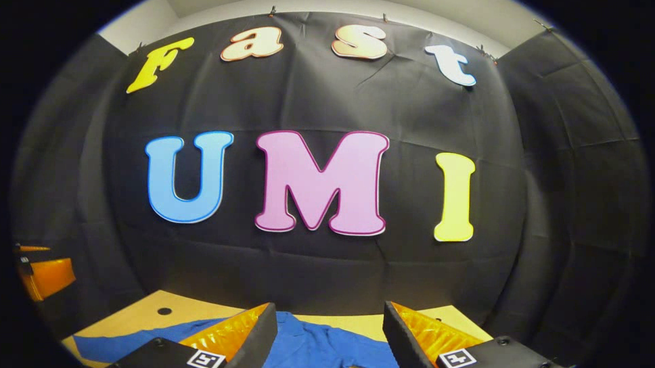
The distance from the camera to the spot at pixel x=421, y=260 is 0.57 metres.
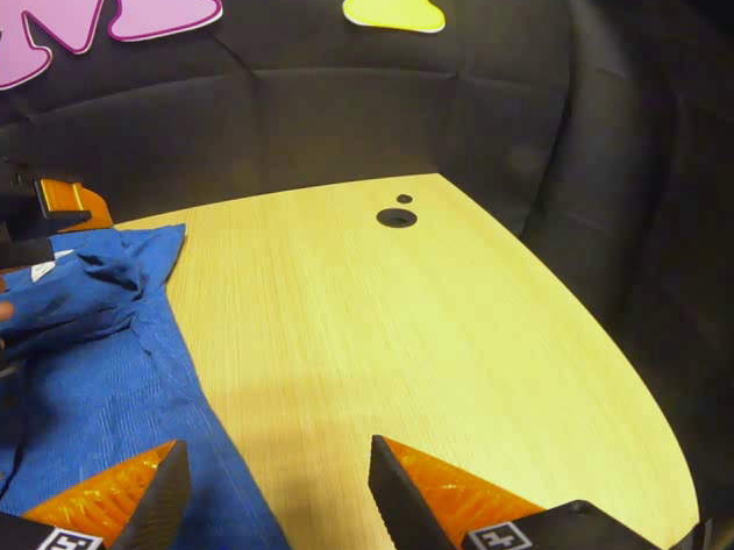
The distance from the camera to the spot at pixel x=531, y=471 is 0.22 metres.
